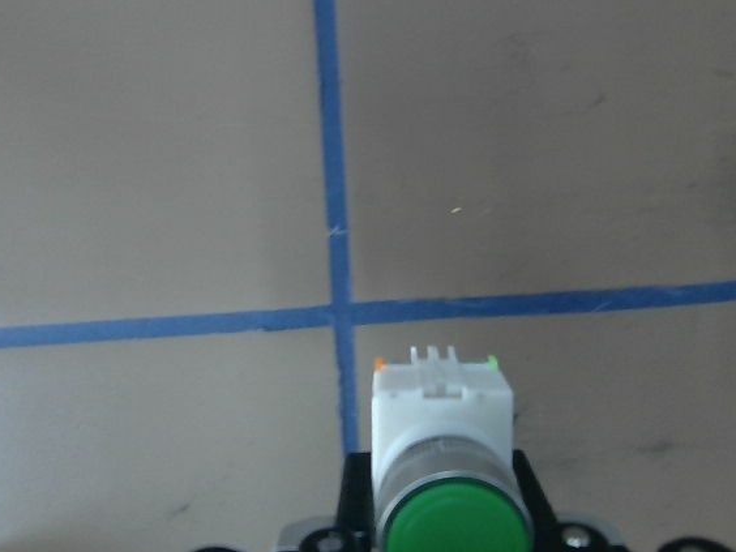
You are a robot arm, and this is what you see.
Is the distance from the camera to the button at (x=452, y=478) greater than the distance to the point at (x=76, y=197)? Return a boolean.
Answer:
False
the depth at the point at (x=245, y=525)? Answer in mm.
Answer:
305 millimeters
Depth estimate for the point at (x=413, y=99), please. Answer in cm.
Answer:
28.4 centimeters
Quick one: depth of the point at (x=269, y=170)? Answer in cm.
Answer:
28.8 centimeters
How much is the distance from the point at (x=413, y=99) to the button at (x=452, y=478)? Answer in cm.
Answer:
20.5 centimeters
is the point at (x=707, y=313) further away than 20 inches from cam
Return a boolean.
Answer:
False
